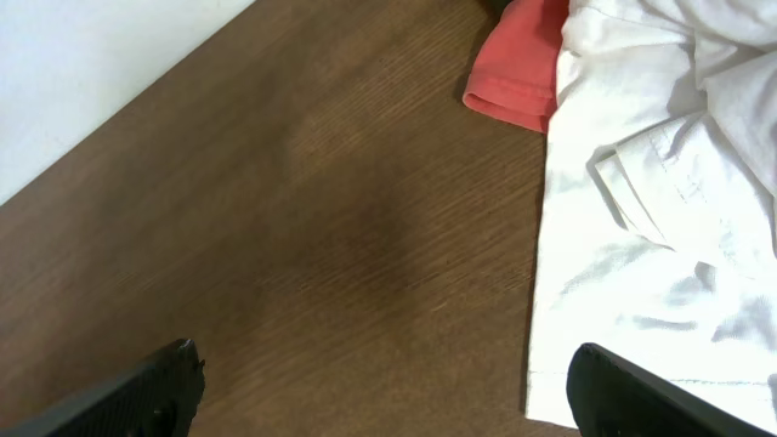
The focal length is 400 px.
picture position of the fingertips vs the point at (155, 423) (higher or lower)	Higher
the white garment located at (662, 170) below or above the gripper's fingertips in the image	Above
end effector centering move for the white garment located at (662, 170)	Right 11.6 cm / up 2.1 cm
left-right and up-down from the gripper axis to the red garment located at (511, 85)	Right 6.5 cm / up 4.9 cm
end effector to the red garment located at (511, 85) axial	14.2 cm
